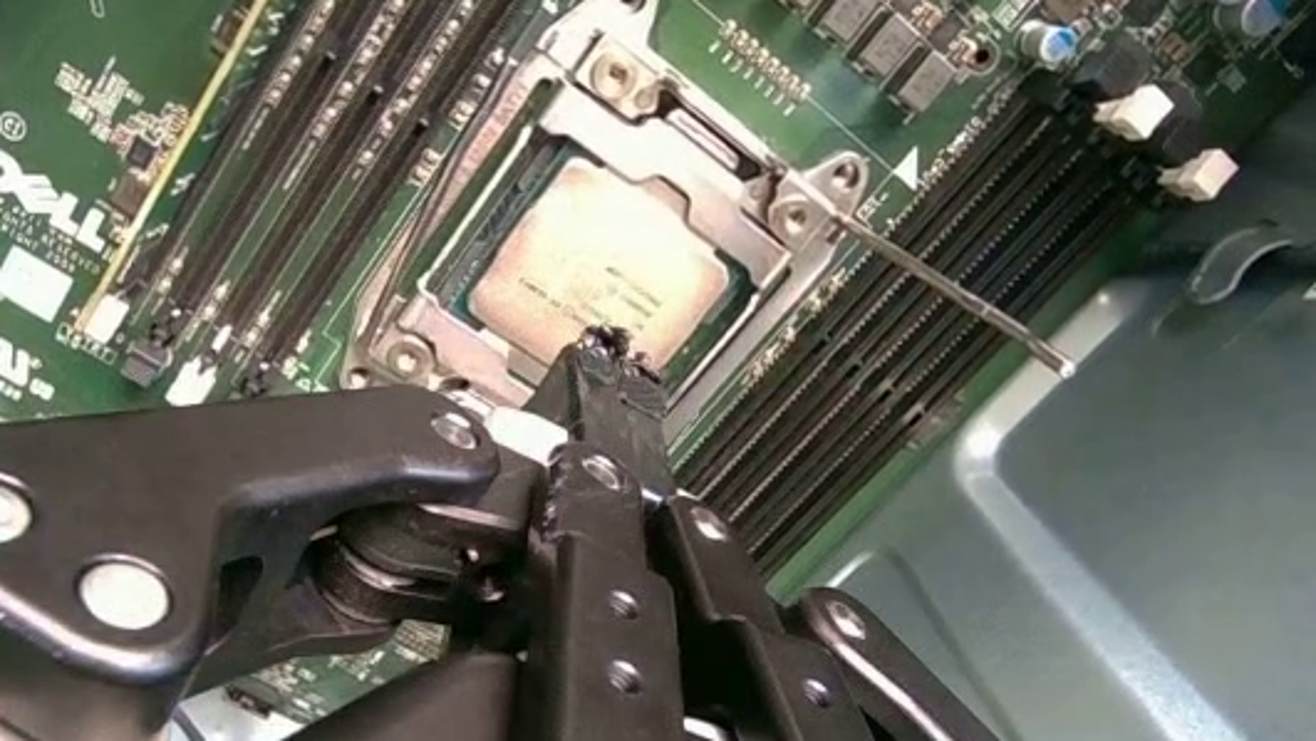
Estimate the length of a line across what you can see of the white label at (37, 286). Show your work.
Physical size ≈ 1.3 cm
Edges: (0, 268), (62, 299)
Size in pixels = √((62 - 0)² + (299 - 268)²) = 69 px
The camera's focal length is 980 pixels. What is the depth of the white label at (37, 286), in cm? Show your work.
Depth = focal length × physical size / size in pixels = 980 × 1.3 / 69 = 18.5 cm
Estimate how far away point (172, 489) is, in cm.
8.2
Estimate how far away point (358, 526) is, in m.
0.11
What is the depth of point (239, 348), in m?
0.20
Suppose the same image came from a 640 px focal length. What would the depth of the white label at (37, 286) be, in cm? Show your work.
Depth = focal length × physical size / size in pixels = 640 × 1.3 / 69 = 12.1 cm
